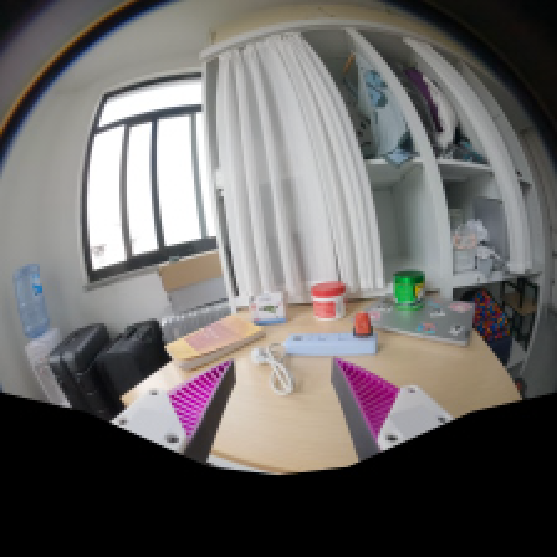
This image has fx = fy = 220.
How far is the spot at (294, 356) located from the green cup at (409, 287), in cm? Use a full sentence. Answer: The straight-line distance between the spot at (294, 356) and the green cup at (409, 287) is 32.6 centimetres.
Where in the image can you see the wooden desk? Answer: (279, 428)
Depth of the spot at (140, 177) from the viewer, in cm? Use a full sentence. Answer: From the viewpoint of this photo, the spot at (140, 177) is 113.2 centimetres away.
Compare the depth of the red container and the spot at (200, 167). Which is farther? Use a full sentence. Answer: Between the red container and the spot at (200, 167), the object deeper in the scene is the spot at (200, 167).
